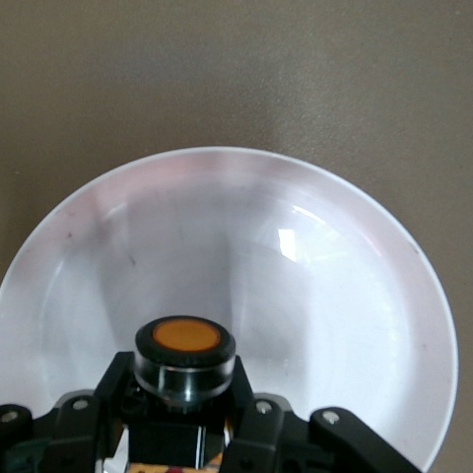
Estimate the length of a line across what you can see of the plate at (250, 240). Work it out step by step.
Real size ≈ 17.2 cm
Edge pixels: (12, 264), (453, 325)
Size in pixels = sqrt((453 - 12)^2 + (325 - 264)^2) = 445 px
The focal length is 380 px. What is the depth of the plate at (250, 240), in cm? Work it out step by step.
Depth = focal length * real size / size in pixels = 380 * 17.2 / 445 = 14.7 cm
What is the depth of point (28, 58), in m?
0.146
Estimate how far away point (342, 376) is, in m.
0.160
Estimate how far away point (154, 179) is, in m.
0.143
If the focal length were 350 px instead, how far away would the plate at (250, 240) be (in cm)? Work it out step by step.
Depth = focal length * real size / size in pixels = 350 * 17.2 / 445 = 13.5 cm
